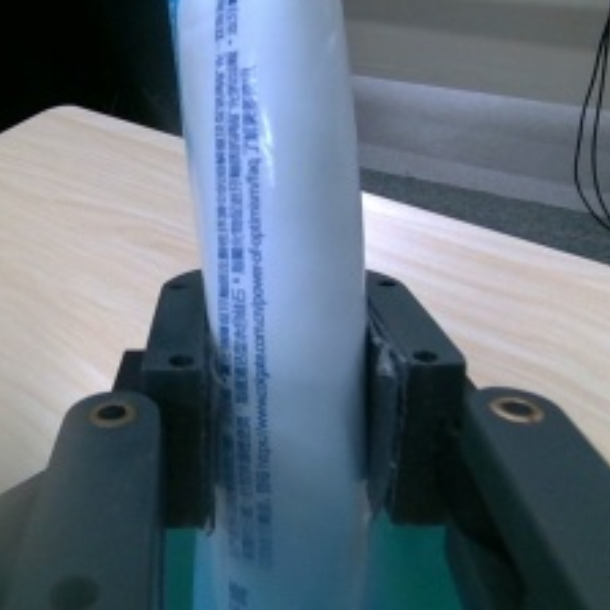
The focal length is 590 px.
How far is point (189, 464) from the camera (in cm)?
7.9
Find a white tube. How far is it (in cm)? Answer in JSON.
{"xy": [262, 72], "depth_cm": 8.0}
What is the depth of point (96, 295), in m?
0.350
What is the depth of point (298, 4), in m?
0.079
